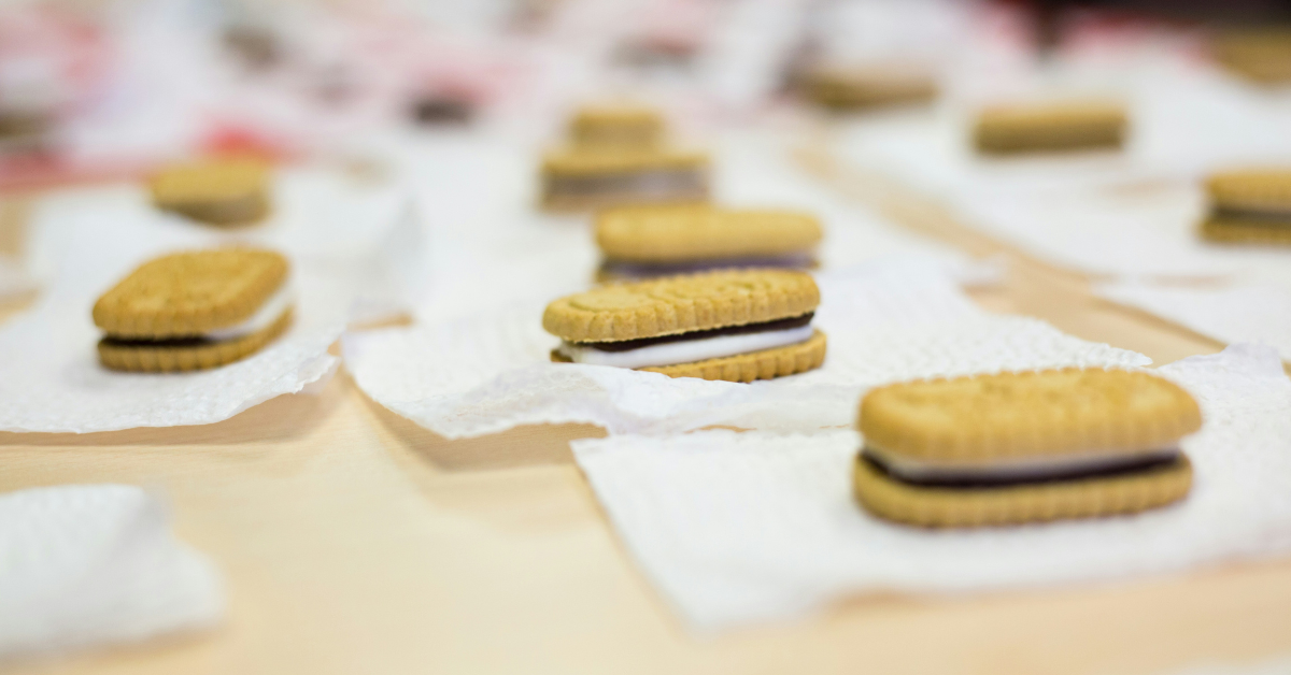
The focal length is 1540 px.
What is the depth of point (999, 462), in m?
0.271
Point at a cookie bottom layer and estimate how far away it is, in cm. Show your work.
Position in the image: (1019, 499)
Edge pixels: (861, 503), (1189, 488)
Size in pixels = √((1189 − 861)² + (503 − 488)²) = 328 px
Actual size ≈ 5.9 cm
Distance from the camera = focal length × actual size ÷ size in pixels = 1540 × 5.9 ÷ 328 = 27.7 cm
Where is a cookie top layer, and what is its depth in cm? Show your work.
Position in the image: (1027, 415)
Edge pixels: (857, 425), (1199, 410)
Size in pixels = √((1199 − 857)² + (425 − 410)²) = 342 px
Actual size ≈ 6.1 cm
Distance from the camera = focal length × actual size ÷ size in pixels = 1540 × 6.1 ÷ 342 = 27.5 cm
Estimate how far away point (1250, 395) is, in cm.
33.3
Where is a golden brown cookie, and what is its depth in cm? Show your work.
Position in the image: (1024, 445)
Edge pixels: (859, 458), (1200, 428)
Size in pixels = √((1200 − 859)² + (458 − 428)²) = 342 px
Actual size ≈ 6.1 cm
Distance from the camera = focal length × actual size ÷ size in pixels = 1540 × 6.1 ÷ 342 = 27.5 cm
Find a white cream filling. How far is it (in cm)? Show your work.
Position in the image: (1012, 464)
Edge pixels: (867, 455), (1177, 451)
Size in pixels = √((1177 − 867)² + (455 − 451)²) = 310 px
Actual size ≈ 5.5 cm
Distance from the camera = focal length × actual size ÷ size in pixels = 1540 × 5.5 ÷ 310 = 27.3 cm
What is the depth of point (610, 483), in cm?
30.0
